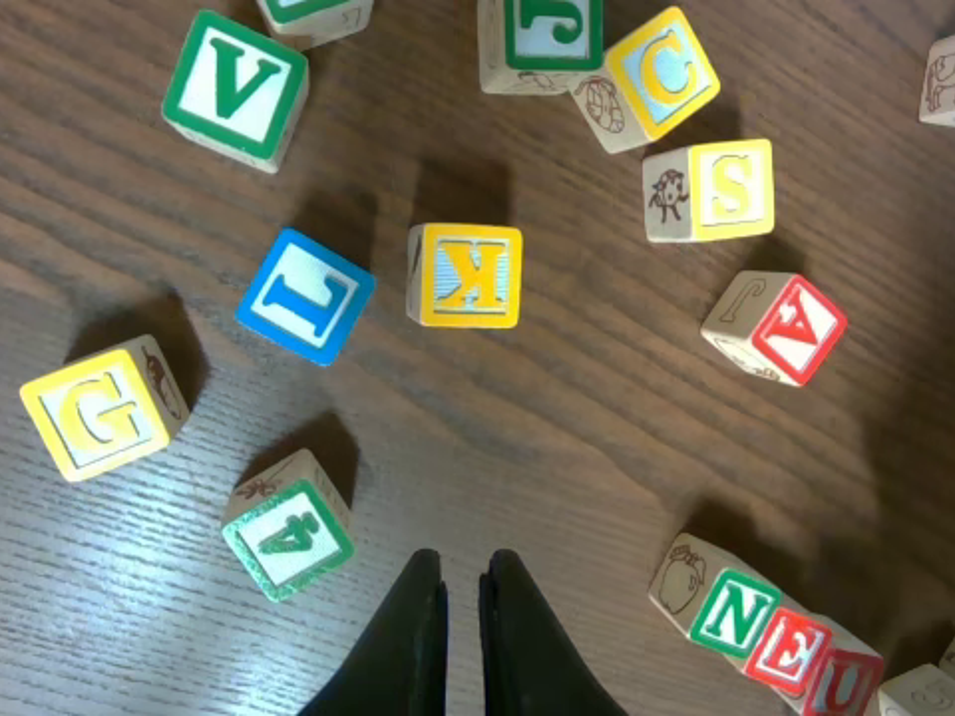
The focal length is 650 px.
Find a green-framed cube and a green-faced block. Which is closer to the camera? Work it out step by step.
Green-framed cube: pixel (540, 32), depth ≈ 18.4 cm
Green-faced block: pixel (743, 599), depth ≈ 23.2 cm
Comparison: 18.4 < 23.2
Answer: green-framed cube
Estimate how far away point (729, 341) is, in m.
0.228
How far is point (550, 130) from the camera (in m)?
0.219
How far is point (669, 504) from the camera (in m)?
0.254
